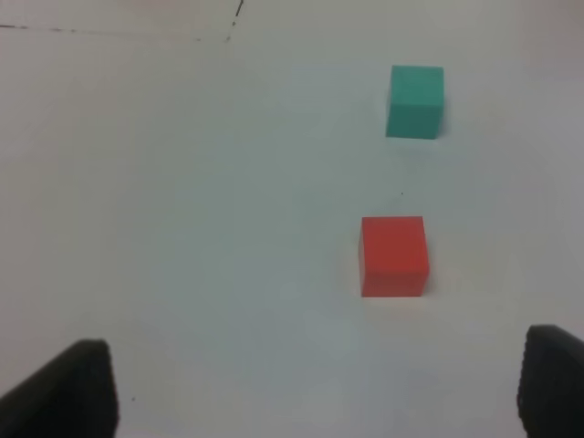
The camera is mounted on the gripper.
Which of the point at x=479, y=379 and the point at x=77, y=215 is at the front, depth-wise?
the point at x=479, y=379
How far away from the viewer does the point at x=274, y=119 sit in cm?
roughly 47.9 centimetres
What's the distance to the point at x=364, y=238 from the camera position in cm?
roughly 36.4 centimetres
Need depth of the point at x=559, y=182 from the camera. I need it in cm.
roughly 44.2 centimetres
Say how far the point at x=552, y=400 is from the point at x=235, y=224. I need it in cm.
roughly 32.6 centimetres
